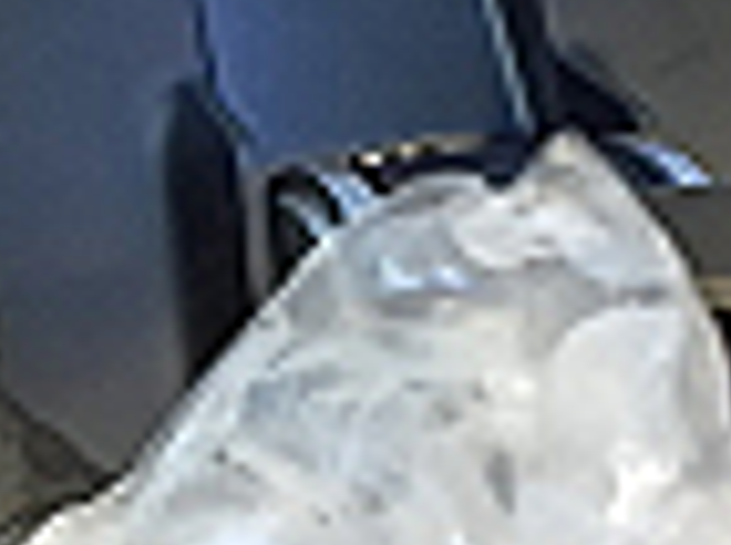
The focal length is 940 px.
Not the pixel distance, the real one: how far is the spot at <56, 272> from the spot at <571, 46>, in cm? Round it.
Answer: 31 cm
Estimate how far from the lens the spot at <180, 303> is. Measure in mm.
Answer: 406 mm
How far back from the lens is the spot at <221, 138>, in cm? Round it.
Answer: 43 cm
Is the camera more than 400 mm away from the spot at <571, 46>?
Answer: Yes
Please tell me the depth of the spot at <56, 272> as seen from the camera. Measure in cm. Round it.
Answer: 39 cm
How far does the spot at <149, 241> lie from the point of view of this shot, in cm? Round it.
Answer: 41 cm
